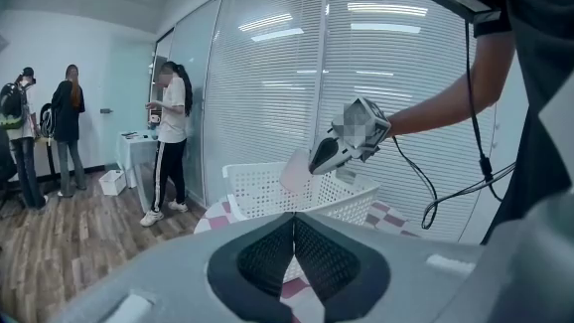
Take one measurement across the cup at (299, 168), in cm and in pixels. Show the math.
Physical span ≈ 11.3 cm
Edge pixels: (288, 190), (308, 151)
Span in pixels = sqrt((308 - 288)^2 + (190 - 151)^2) = 44 px
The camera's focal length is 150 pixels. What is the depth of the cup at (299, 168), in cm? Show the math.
Distance = focal length * physical span / span in pixels = 150 * 11.3 / 44 = 38.5 cm
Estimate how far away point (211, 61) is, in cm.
127.0
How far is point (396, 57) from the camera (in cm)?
69.4
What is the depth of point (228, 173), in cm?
39.5
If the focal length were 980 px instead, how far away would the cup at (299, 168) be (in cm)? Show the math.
Distance = focal length * physical span / span in pixels = 980 * 11.3 / 44 = 251.7 cm
